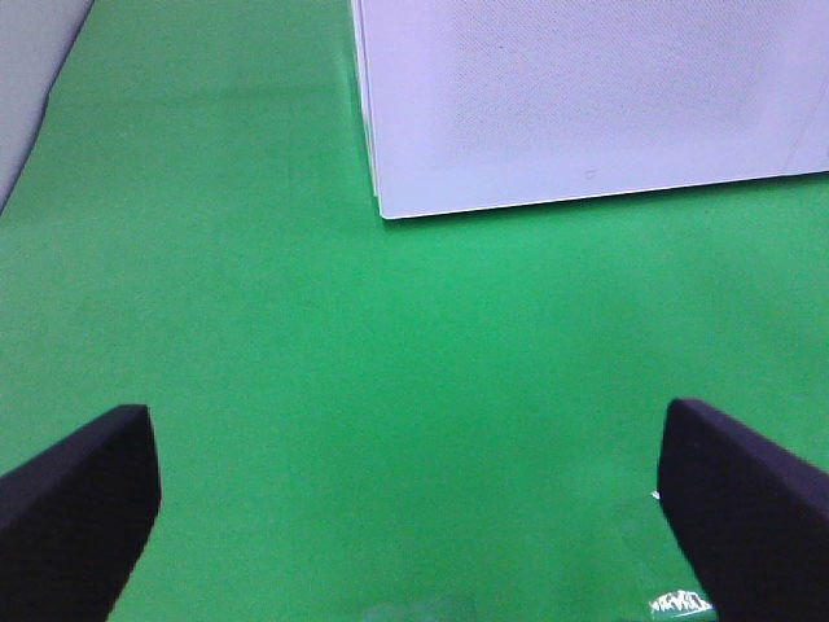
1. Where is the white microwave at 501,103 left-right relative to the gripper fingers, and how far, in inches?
The lateral move that lines the hand up with the white microwave at 501,103 is 2.9 inches right.
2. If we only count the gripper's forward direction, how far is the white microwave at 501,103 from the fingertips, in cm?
In the gripper's forward direction, the gap from the tips to the white microwave at 501,103 measures 40.4 centimeters.
